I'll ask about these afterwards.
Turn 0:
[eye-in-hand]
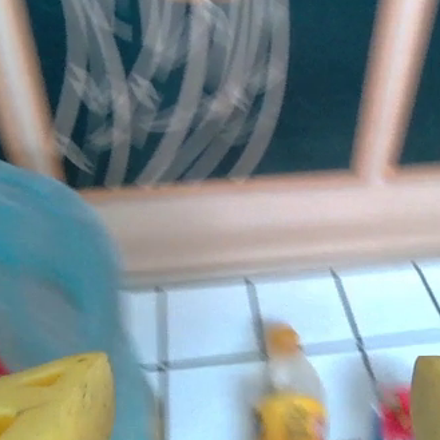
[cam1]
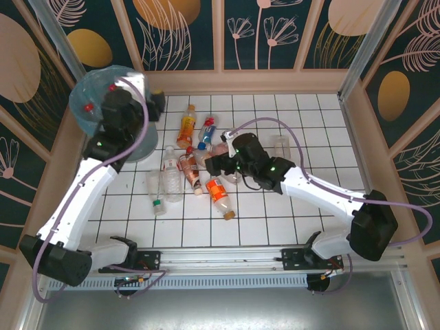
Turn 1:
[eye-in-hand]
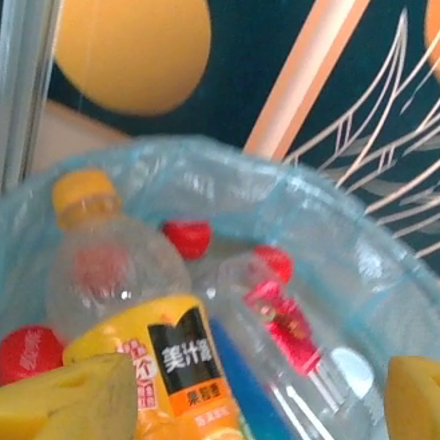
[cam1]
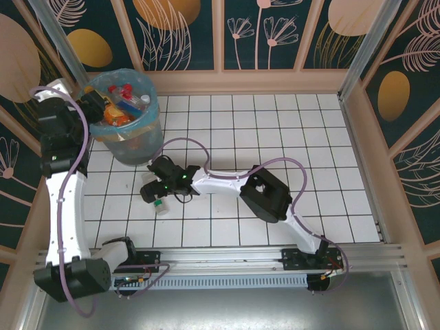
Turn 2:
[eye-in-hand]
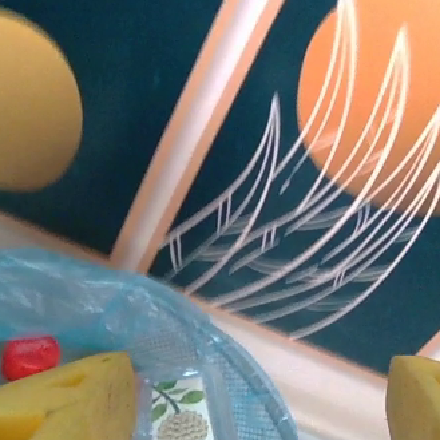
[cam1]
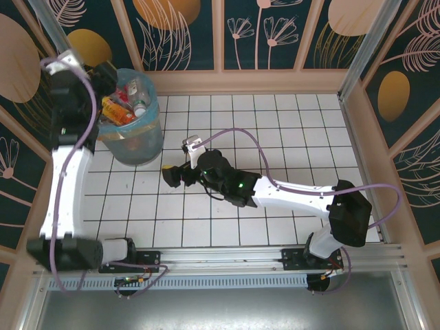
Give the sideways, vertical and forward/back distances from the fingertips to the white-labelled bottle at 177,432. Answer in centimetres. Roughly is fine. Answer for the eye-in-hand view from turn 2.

left: 4 centimetres, down: 15 centimetres, forward: 11 centimetres

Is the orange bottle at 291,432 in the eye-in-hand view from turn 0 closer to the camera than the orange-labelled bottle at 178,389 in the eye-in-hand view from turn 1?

no

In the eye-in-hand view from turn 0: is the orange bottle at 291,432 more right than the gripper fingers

yes

